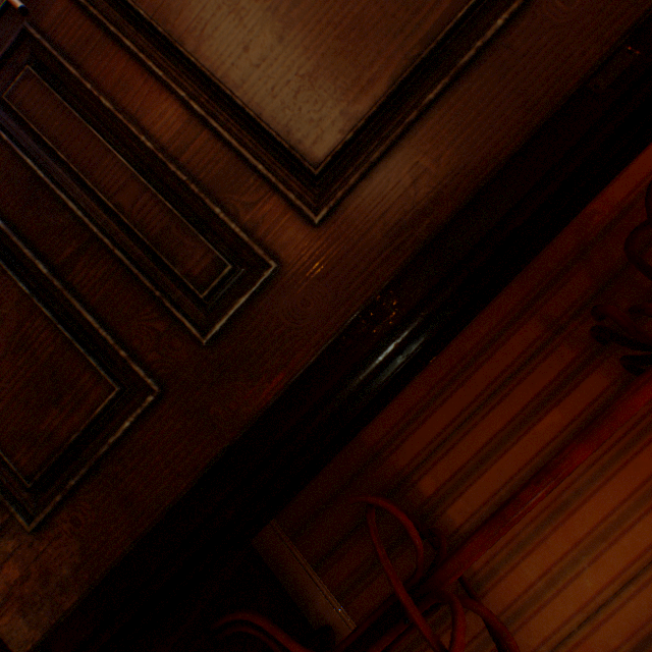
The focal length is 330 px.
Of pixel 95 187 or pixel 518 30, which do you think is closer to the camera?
pixel 518 30

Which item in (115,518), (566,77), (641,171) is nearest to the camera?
(566,77)

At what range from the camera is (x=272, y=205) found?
0.72 metres

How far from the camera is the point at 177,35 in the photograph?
0.74 metres

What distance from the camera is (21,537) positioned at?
78 centimetres

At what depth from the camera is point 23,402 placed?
0.77 m

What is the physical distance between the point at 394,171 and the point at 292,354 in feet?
1.46

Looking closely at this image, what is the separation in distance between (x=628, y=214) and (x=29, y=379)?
2199 millimetres

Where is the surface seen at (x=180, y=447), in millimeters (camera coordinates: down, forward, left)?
(276, 738, 329)

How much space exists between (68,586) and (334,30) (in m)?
1.39

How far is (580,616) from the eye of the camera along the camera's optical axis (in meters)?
1.27

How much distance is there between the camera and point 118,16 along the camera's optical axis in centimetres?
77

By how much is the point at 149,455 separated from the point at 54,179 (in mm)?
693

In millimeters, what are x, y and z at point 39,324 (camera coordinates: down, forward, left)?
(-4, 771, 679)

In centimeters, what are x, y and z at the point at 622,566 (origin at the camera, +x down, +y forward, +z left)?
(93, 126, -115)

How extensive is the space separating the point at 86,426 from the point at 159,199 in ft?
1.81

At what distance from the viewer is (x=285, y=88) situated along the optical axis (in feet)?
2.33

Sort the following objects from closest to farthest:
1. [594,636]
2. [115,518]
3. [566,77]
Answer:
1. [566,77]
2. [115,518]
3. [594,636]

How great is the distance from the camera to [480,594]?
1360 mm

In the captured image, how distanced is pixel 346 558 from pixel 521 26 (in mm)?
1901

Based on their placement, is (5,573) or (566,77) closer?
(566,77)

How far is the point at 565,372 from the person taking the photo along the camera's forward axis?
139cm
